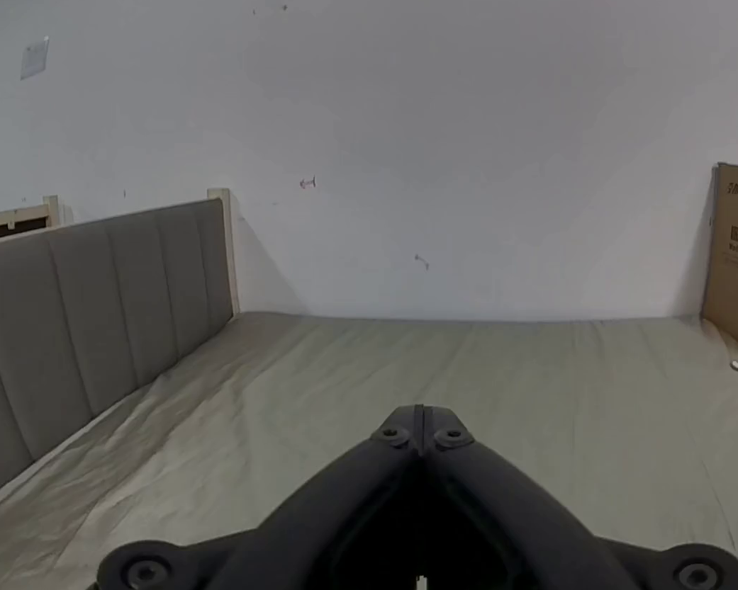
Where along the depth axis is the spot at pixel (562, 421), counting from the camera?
63.6 cm

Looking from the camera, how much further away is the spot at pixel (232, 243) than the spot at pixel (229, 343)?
20.2 cm

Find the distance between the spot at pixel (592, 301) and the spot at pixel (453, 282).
42.5 cm

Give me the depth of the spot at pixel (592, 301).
106.6 cm

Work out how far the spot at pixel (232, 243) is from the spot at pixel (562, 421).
103.1 cm

